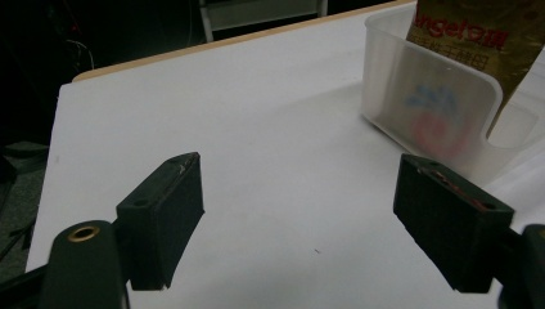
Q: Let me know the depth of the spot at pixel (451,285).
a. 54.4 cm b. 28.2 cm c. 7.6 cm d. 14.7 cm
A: c.
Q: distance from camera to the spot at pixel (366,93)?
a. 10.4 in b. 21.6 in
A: a.
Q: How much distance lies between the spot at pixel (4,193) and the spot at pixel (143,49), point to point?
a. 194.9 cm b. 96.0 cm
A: b.
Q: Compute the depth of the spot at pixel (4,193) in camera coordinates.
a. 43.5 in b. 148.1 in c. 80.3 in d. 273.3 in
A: a.
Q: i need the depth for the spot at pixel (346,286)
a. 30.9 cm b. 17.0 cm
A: b.
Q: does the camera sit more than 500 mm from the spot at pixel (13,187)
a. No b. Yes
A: b.
